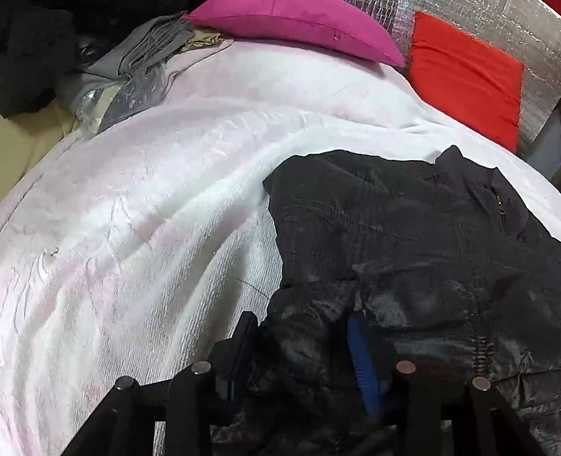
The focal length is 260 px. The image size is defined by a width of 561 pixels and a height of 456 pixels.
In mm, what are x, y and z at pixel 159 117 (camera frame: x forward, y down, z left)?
(360, -178, 193)

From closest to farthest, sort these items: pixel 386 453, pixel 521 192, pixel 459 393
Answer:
pixel 459 393, pixel 386 453, pixel 521 192

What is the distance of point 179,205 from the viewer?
0.716 feet

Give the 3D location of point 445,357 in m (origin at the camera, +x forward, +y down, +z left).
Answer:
(0.102, 0.064, -0.083)

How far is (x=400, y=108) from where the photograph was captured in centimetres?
40.1

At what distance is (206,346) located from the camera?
143 mm

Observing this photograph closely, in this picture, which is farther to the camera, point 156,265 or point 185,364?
point 156,265

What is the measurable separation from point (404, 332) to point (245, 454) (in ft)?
0.329

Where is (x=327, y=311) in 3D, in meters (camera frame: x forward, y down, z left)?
(0.117, 0.039, -0.022)

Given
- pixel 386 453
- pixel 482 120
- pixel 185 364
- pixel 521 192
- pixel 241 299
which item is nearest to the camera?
pixel 386 453

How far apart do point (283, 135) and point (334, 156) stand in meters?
0.087

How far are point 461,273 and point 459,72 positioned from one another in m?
0.699

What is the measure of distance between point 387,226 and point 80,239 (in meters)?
0.259

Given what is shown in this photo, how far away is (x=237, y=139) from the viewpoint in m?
0.293

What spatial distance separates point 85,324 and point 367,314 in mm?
191

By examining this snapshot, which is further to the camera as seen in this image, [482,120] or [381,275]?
[482,120]

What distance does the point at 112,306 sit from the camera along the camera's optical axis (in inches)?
6.07

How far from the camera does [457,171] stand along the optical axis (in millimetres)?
282

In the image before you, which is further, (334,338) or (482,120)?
(482,120)

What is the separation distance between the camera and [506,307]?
0.401ft

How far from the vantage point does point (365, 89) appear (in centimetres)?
39.2

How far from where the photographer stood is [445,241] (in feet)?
0.545

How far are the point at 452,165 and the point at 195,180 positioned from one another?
0.314 m
